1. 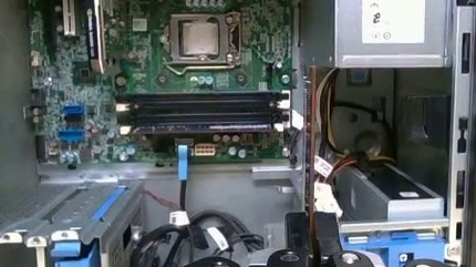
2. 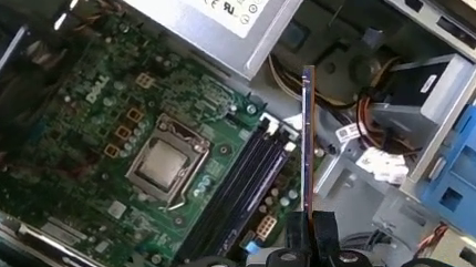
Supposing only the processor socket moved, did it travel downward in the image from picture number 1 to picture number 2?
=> Yes.
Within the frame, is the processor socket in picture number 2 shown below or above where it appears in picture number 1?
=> Below.
